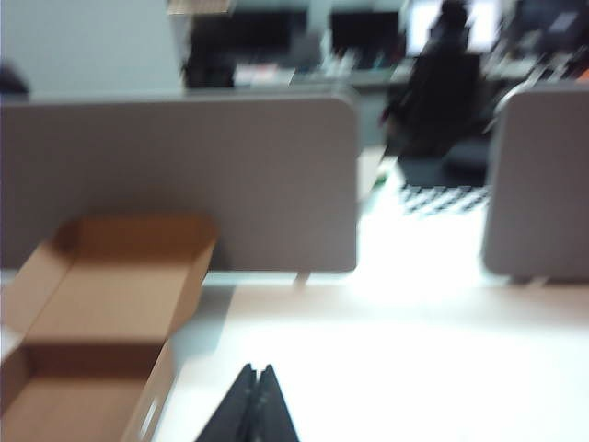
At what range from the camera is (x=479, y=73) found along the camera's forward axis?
89.81 inches

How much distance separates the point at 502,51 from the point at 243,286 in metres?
2.835

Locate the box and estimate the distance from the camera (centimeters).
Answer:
(84, 369), 56.8 centimeters

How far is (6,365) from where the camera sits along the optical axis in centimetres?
52.9

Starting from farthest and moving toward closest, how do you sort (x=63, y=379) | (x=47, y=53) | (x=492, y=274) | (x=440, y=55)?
1. (x=440, y=55)
2. (x=47, y=53)
3. (x=492, y=274)
4. (x=63, y=379)

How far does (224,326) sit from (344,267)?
22.4 cm

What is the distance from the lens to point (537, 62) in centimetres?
275.6

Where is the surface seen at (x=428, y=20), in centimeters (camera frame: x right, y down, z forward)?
(86.1, -133.2, 281.7)

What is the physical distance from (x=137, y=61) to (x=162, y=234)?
3.588ft

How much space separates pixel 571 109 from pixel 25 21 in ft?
4.999

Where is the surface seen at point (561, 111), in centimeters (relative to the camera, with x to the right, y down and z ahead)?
(36.0, -14.8, 57.7)

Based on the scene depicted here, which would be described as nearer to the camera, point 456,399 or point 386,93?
point 456,399

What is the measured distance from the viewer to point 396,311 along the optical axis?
0.674m

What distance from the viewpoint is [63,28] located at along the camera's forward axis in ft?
4.529

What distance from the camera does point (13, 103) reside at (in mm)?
624

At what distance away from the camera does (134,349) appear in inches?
21.74

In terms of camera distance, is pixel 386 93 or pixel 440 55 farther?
pixel 386 93

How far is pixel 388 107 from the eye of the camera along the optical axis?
2.606 meters
